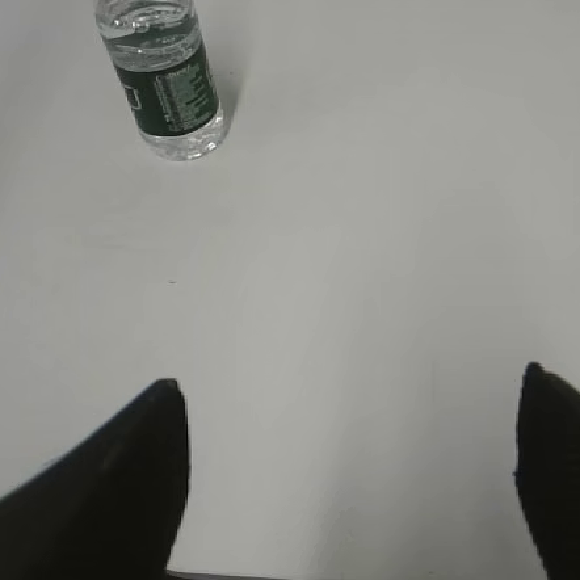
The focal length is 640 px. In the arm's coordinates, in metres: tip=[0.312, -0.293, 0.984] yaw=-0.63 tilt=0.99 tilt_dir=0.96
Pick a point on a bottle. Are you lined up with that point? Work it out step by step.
Bottle: at (163, 74)
Spot straight below the gripper: (357, 577)
Offset right in the picture ≈ -0.116 m
Offset up in the picture ≈ 0.283 m
Picture right, in the arm's axes = (cos(yaw), sin(yaw)) = (cos(-0.63), sin(-0.63)) = (0.808, -0.589)
Picture up, in the arm's axes = (-sin(yaw), cos(yaw)) = (0.589, 0.808)
Move = offset right · picture right + offset up · picture up = -0.116 · (0.808, -0.589) + 0.283 · (0.589, 0.808) = (0.073, 0.297) m
Target = tip + move = (0.312, -0.293) + (0.073, 0.297) = (0.385, 0.004) m
Distance to move = √(0.073² + 0.297²) = 0.306 m
Lined up (within 0.02 m)? 0.306 ≥ 0.02, so no
